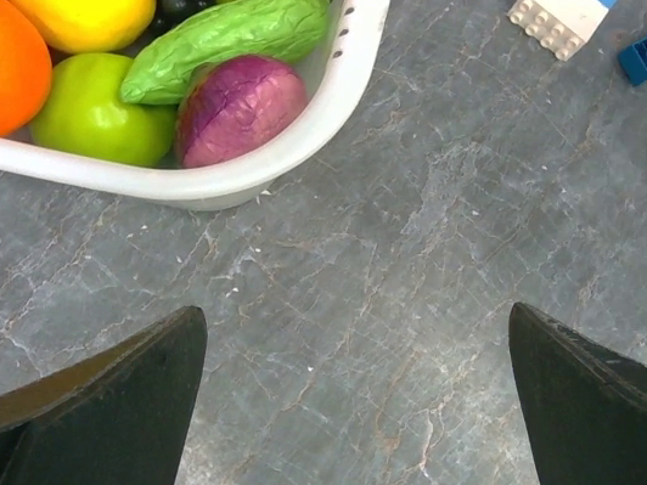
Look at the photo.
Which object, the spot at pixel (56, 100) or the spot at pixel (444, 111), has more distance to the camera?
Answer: spot at pixel (444, 111)
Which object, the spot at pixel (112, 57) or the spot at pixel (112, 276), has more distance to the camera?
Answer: spot at pixel (112, 276)
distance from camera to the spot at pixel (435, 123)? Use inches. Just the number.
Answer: 15.9
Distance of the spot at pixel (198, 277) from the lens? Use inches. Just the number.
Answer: 14.4
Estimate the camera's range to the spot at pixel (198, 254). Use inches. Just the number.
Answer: 14.5
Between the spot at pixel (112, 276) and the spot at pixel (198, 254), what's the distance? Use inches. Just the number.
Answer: 2.3
